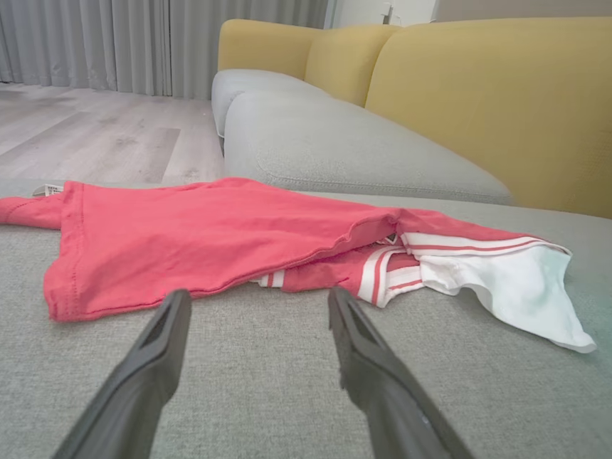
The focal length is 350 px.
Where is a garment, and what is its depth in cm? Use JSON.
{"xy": [201, 237], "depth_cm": 25.0}
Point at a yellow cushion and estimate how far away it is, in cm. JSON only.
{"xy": [346, 47], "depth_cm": 174.8}
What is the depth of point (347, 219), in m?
0.285
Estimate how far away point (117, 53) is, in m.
3.108
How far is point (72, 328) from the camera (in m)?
0.198
